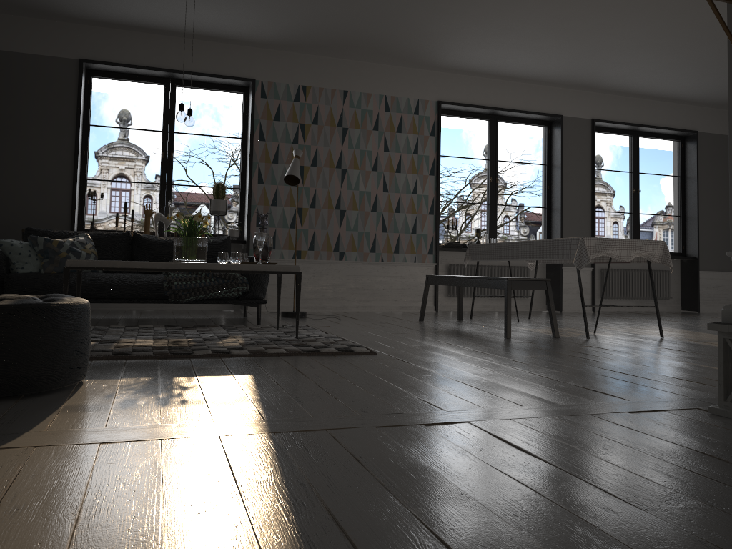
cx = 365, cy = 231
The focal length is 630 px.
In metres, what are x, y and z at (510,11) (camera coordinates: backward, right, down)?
(-6.07, 1.38, -2.11)

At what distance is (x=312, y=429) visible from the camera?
6.21 ft

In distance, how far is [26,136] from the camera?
21.1 ft

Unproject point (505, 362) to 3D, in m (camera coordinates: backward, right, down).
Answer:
(-3.49, 0.77, 0.72)

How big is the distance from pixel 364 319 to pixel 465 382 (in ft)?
11.5

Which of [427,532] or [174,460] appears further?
[174,460]

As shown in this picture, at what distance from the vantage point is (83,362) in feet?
8.19

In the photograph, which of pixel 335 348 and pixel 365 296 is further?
pixel 365 296

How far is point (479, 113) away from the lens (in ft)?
27.2

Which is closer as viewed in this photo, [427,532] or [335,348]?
[427,532]

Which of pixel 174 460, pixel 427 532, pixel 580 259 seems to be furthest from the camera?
pixel 580 259

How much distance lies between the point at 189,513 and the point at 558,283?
766 cm

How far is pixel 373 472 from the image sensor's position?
1.51 metres

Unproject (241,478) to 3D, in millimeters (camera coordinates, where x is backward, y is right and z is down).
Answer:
(-1449, -284, 567)

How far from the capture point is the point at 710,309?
9.09 metres

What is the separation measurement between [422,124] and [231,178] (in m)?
31.2

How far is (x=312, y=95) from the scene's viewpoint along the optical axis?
7399 mm

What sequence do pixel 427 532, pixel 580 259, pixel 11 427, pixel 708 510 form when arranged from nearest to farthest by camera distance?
pixel 427 532 < pixel 708 510 < pixel 11 427 < pixel 580 259

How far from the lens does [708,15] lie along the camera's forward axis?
6049 mm

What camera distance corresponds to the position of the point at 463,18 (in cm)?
627

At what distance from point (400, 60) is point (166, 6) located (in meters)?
2.74

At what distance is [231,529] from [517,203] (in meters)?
44.0

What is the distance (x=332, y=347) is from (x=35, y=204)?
4.24 m
